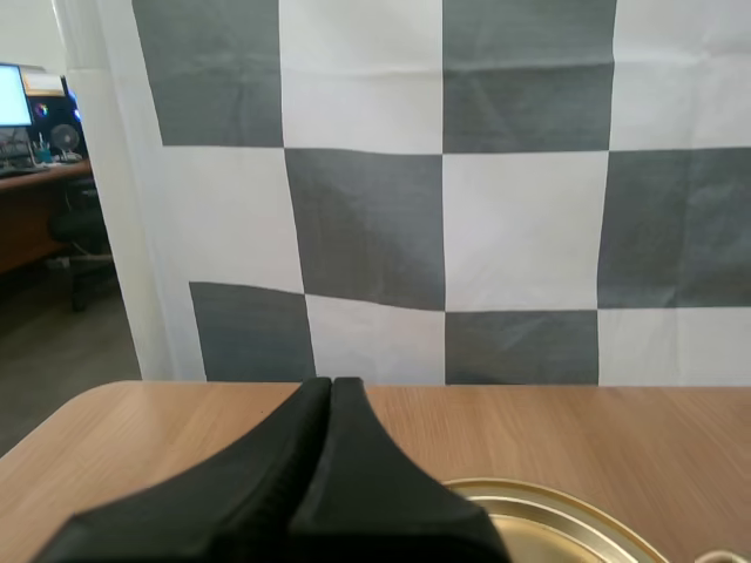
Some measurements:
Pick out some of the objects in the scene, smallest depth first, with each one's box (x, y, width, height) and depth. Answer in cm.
wooden desk: [0, 382, 751, 181], 35.4 cm
checkered cloth: [115, 0, 636, 385], 45.1 cm
wooden desk: [0, 160, 92, 114], 252.3 cm
black office chair: [48, 178, 68, 134], 292.0 cm

